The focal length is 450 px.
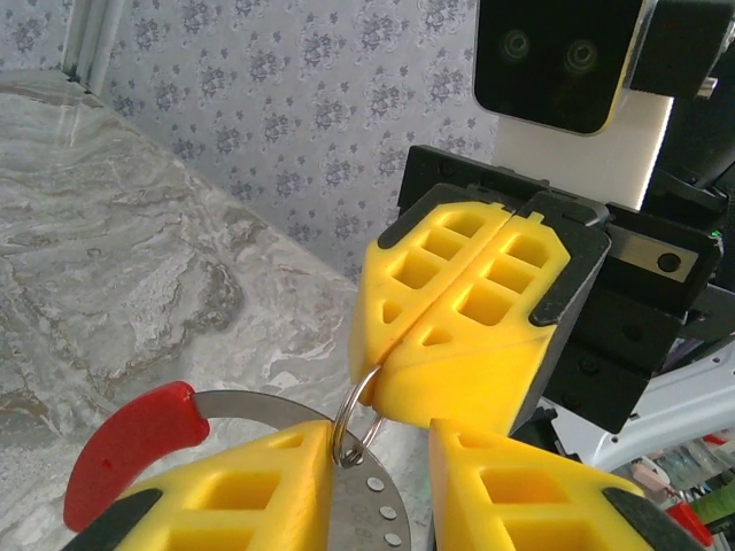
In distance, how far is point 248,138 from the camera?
0.71 m

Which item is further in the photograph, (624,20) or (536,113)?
(536,113)

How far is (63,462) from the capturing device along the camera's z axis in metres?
0.32

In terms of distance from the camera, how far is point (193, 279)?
509mm

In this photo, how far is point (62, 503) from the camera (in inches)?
11.83

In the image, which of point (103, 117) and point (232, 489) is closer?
point (232, 489)

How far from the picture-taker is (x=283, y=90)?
661 millimetres

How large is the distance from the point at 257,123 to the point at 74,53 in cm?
29.5

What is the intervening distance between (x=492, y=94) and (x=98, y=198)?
20.28 inches

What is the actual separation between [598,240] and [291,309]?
480 millimetres

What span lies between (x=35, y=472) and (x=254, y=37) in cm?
58.2

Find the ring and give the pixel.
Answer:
(357,404)

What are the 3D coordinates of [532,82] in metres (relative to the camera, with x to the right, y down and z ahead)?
(0.046, -0.056, 0.129)

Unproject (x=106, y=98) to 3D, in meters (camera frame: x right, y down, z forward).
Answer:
(-0.437, -0.292, 0.730)

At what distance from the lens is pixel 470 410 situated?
10.0 cm

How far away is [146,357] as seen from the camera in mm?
410

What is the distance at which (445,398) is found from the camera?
0.10 metres
